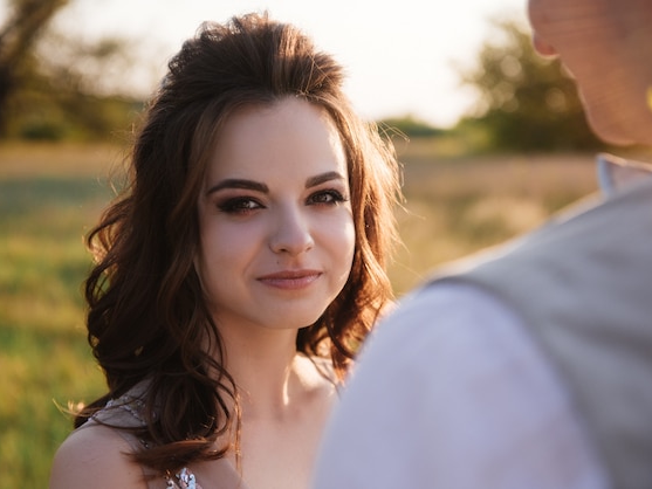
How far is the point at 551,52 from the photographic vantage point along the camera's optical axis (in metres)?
1.33

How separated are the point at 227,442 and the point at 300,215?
0.66 meters

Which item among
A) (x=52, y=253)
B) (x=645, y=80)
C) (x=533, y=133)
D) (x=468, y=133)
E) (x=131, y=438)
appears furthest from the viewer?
(x=468, y=133)

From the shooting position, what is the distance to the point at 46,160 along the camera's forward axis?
2113 centimetres

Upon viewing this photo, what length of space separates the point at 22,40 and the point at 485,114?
18476 millimetres

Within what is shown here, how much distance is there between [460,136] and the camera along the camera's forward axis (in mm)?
57773

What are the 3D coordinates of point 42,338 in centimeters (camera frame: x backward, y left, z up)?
(-692, 217, -72)

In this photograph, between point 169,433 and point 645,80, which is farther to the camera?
point 169,433

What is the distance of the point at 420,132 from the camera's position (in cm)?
6820

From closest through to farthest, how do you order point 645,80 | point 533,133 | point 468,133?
1. point 645,80
2. point 533,133
3. point 468,133

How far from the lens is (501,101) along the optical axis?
3685 cm

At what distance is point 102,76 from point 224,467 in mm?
31805

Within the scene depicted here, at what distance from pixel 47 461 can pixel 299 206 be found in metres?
2.77

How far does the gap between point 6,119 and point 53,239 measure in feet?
81.2

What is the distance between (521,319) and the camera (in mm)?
830

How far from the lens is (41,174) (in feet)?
64.2

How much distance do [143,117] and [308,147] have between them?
0.59 metres

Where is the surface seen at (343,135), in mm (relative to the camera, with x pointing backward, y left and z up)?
(-2692, -52, 325)

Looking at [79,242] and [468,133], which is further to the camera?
[468,133]

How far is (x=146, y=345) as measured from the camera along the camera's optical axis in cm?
261

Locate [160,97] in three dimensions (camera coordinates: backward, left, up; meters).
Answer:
(-2.68, 0.49, 0.43)

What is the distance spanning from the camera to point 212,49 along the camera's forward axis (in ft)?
8.60

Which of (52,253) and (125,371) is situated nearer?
(125,371)
